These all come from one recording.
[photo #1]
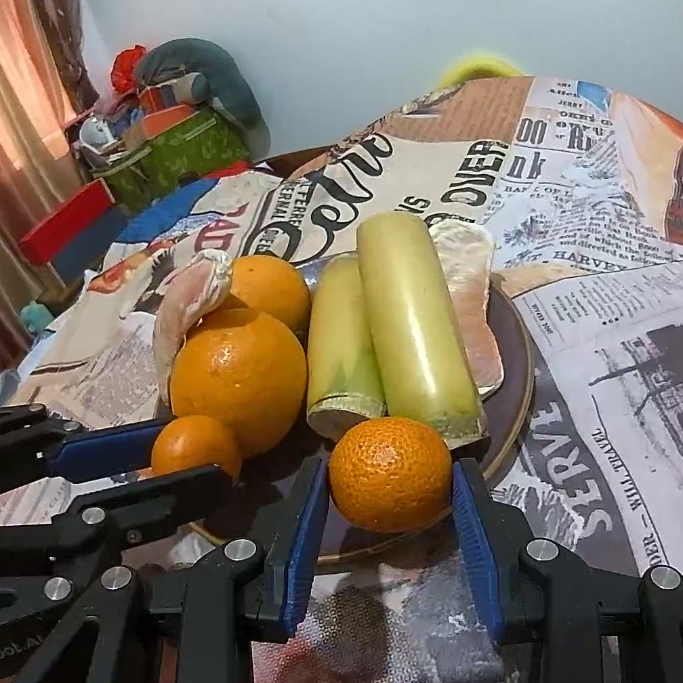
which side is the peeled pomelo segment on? right
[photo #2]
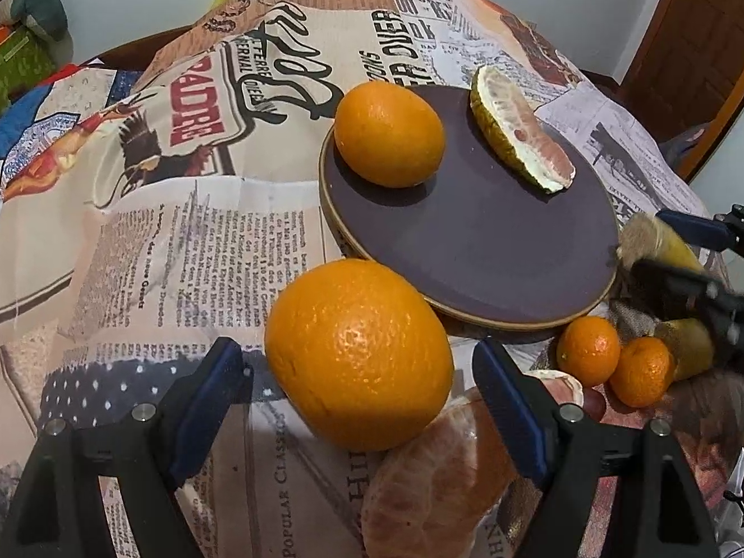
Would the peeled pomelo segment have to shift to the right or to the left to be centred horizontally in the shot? left
